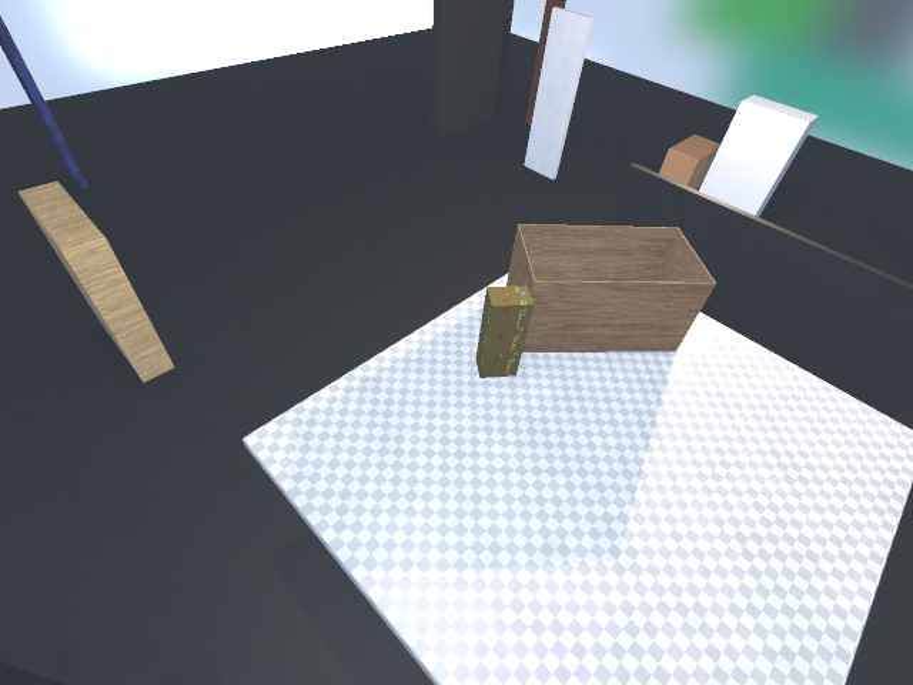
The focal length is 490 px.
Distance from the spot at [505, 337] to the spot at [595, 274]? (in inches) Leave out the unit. 14
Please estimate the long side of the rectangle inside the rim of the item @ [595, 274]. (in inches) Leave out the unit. 13
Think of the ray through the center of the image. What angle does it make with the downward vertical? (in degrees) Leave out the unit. 44
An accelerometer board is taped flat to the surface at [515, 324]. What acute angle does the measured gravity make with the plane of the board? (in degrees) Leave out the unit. 0
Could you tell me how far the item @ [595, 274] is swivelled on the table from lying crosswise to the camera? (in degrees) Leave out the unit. 4
